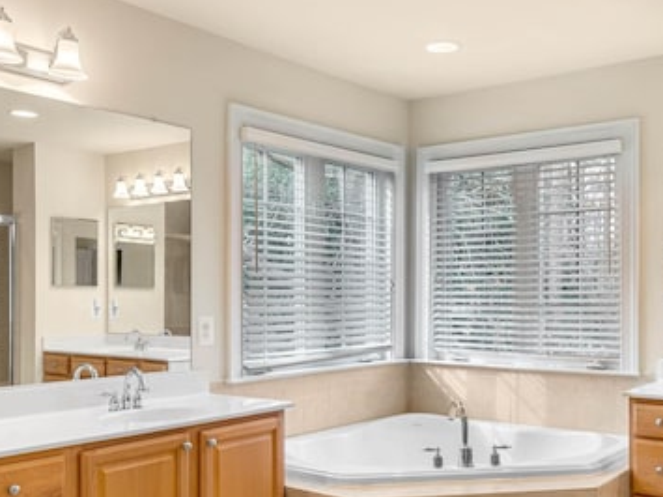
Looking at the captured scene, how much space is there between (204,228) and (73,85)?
823 mm

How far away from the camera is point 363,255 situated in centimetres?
442

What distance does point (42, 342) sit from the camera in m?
2.88

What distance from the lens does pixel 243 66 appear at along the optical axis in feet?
12.3

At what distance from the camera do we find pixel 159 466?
2624mm

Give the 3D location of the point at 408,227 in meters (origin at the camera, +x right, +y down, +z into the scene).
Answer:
(0.49, -0.13, 4.69)

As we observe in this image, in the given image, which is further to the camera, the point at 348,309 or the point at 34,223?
the point at 348,309

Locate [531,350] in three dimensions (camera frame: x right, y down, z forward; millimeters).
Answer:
(1142, 581, 4140)

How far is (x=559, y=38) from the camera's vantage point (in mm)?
3518

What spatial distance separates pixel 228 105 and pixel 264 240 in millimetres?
670

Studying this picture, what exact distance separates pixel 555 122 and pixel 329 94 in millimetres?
1258

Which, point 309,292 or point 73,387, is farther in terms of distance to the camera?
point 309,292

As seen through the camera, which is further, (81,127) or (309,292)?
(309,292)

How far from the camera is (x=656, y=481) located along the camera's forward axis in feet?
10.2

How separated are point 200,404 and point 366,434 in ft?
3.98

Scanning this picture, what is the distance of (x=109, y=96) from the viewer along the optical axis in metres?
3.20

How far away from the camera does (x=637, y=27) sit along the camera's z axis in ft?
10.9

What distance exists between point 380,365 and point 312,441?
824mm

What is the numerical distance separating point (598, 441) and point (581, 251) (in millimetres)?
1029

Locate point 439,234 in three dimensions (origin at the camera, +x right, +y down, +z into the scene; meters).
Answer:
(0.68, -0.09, 4.59)

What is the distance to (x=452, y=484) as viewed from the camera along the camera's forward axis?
9.75 feet
